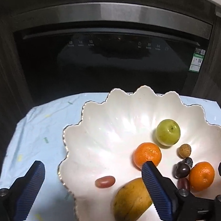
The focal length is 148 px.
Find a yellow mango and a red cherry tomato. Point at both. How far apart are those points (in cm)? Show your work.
Yellow mango: pixel (130, 205), depth ≈ 16.0 cm
Red cherry tomato: pixel (105, 181), depth ≈ 20.3 cm
Gap in the image plane ≈ 3.3 cm
Depth gap = 20.3 - 16.0 = 4.3 cm
Distance = √(gap in the image plane² + depth gap²) = √(3.3² + 4.3²) = 5.4 cm
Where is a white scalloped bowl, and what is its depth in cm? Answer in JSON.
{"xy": [94, 133], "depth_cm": 24.5}
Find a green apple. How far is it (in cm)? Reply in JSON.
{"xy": [167, 132], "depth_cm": 22.6}
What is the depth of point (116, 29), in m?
0.326
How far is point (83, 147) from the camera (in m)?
0.225
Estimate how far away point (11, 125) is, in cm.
45.4
